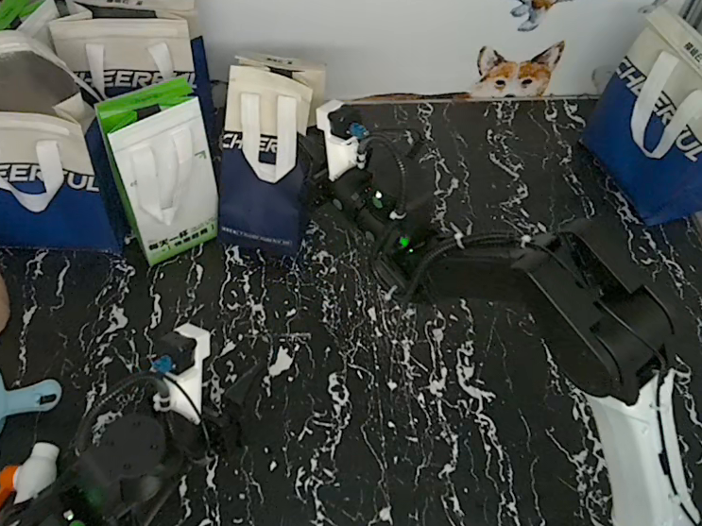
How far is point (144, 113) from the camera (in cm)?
86.0
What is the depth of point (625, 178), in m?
1.07
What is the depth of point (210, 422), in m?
0.70
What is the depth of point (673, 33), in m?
0.98
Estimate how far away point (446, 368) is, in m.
0.93
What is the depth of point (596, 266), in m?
0.60
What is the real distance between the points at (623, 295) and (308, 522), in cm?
45.5
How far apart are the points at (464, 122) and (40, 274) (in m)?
0.73
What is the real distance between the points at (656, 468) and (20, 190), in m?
0.79
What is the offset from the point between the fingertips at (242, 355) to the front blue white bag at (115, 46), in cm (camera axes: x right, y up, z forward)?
-19.1, 38.2, 19.5
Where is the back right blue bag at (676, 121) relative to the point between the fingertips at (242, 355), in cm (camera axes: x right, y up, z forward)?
58.7, 27.6, 18.0
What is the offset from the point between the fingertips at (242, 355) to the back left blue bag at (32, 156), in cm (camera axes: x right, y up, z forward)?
-26.8, 22.6, 8.6
